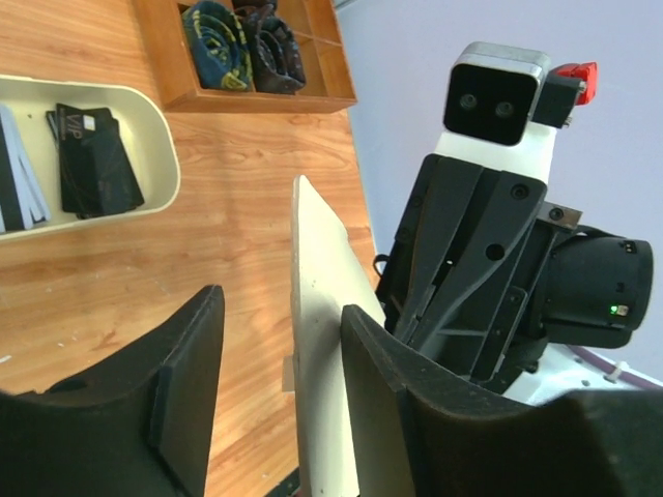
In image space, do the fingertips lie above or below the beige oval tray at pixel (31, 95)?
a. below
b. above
a
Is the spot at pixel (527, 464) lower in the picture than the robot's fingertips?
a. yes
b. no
a
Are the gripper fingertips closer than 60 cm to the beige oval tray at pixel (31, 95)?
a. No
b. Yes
b
